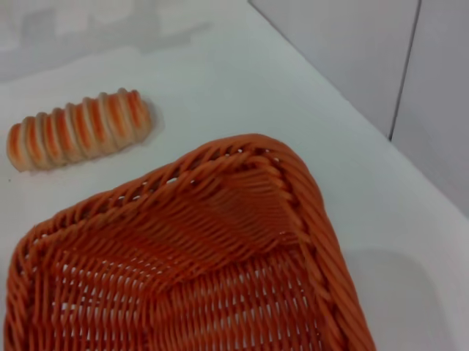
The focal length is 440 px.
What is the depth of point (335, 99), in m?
0.448
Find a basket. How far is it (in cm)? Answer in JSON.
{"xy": [190, 270], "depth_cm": 34.3}
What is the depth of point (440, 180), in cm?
37.3
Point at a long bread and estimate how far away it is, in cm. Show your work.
Pixel: (77, 130)
Endpoints: (7, 153), (150, 110)
Apparent span = √((150 − 7)² + (153 − 110)²) = 149 px
Actual span ≈ 13.8 cm
Distance = focal length × actual span ÷ apparent span = 440 × 13.8 ÷ 149 = 40.8 cm
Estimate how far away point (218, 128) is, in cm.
45.0
